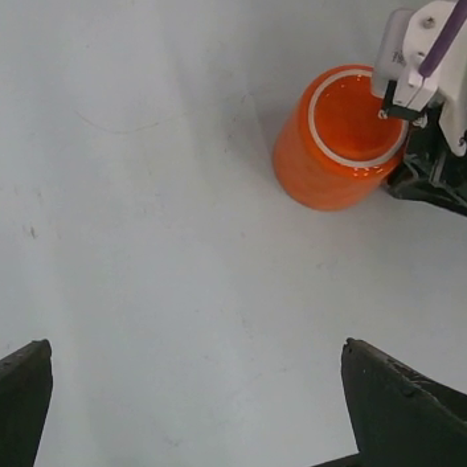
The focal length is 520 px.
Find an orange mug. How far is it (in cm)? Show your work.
Position in the image: (336, 150)
Edges: (303, 95), (372, 190)
Size in pixels = √((372 - 303)² + (190 - 95)²) = 117 px
Actual size ≈ 8.2 cm
Depth = focal length × actual size / size in pixels = 520 × 8.2 / 117 = 36.4 cm
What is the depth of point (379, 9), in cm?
44.3
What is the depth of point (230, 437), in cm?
41.0
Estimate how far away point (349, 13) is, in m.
0.441
